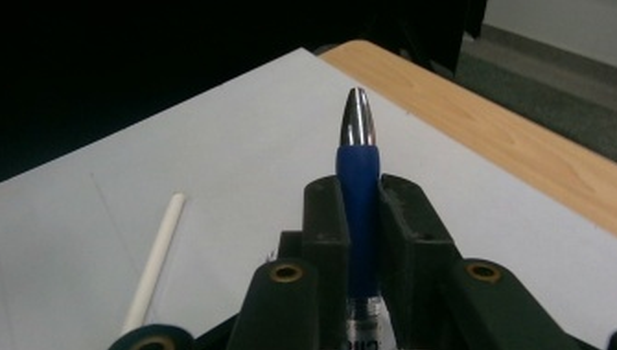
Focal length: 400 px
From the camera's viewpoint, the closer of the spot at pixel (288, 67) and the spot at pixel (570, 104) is the spot at pixel (288, 67).
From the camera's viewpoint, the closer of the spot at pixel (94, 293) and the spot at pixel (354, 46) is the spot at pixel (94, 293).
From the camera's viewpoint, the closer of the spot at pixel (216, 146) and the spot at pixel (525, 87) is the spot at pixel (216, 146).
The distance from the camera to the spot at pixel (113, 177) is 0.406 metres.
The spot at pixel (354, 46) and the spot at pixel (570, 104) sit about 1.175 metres from each other.
